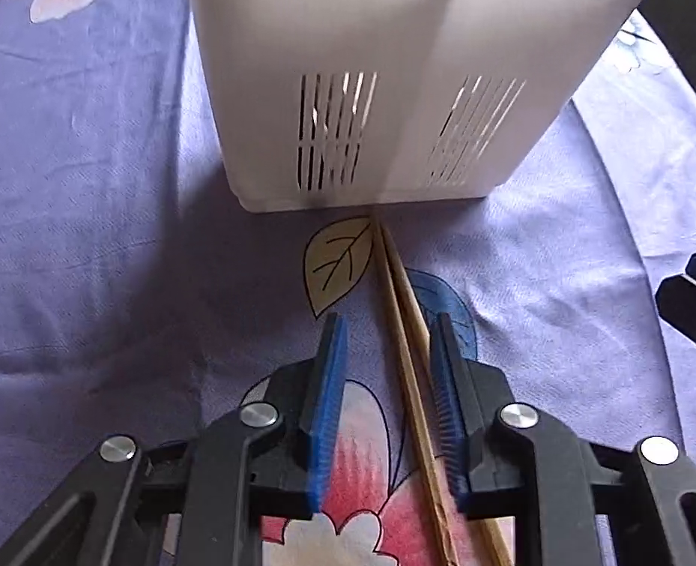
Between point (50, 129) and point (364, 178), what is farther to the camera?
point (50, 129)

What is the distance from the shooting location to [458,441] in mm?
78

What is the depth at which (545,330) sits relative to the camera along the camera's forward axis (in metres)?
0.208

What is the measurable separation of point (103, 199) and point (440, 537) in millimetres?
220

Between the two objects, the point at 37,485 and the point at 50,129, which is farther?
the point at 50,129

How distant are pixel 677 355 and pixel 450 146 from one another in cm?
17.7

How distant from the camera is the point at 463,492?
0.224 feet

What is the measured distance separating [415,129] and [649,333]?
17.2 centimetres

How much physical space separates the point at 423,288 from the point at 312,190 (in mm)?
67

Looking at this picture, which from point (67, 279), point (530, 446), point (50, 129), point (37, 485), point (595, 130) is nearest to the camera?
point (530, 446)

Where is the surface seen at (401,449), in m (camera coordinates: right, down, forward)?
(0.021, 0.071, 0.185)

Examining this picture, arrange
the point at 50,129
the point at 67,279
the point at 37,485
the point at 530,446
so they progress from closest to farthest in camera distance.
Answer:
the point at 530,446 → the point at 37,485 → the point at 67,279 → the point at 50,129

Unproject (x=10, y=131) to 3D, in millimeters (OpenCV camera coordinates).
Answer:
(-208, -81, 213)

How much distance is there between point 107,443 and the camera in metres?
0.075

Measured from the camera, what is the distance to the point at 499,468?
0.233 ft

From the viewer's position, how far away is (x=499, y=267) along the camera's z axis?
217 millimetres

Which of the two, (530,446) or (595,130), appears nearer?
(530,446)

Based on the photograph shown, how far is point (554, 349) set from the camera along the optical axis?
0.205 meters

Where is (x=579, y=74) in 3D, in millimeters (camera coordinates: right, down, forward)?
(81, -71, 135)

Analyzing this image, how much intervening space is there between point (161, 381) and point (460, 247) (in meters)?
0.150

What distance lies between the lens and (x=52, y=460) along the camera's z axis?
0.537 ft

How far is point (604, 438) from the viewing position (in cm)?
19.2

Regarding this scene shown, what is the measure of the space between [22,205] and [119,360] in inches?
4.11
